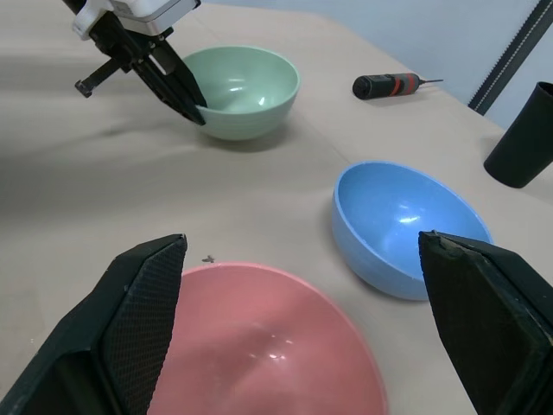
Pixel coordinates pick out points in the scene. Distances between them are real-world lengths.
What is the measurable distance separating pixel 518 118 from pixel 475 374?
1.497 feet

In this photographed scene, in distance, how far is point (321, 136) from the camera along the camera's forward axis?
0.423 m

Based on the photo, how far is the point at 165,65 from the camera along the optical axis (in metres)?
0.296

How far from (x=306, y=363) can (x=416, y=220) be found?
0.176m

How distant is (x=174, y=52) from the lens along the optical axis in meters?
0.293

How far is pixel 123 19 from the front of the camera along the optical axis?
0.828ft

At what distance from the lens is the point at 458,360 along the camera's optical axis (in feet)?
0.254

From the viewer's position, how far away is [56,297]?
226 mm

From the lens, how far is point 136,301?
0.068m

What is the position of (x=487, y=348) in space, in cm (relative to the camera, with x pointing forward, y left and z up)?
(6.7, -4.3, -2.8)

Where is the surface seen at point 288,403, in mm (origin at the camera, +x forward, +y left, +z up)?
(203, -10, -117)

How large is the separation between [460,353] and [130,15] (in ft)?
0.901

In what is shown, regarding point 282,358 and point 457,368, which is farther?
point 282,358

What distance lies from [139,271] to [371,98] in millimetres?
530

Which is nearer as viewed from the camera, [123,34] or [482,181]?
[123,34]

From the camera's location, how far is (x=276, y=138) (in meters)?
0.396

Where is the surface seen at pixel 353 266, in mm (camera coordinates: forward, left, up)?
(249, -60, -43)

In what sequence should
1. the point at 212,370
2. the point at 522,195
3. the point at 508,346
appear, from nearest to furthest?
the point at 508,346 < the point at 212,370 < the point at 522,195

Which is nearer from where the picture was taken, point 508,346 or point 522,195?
point 508,346

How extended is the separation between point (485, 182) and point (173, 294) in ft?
1.555

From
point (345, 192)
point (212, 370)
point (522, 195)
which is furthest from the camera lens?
point (522, 195)

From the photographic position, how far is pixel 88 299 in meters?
0.065

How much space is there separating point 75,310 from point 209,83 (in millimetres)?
356
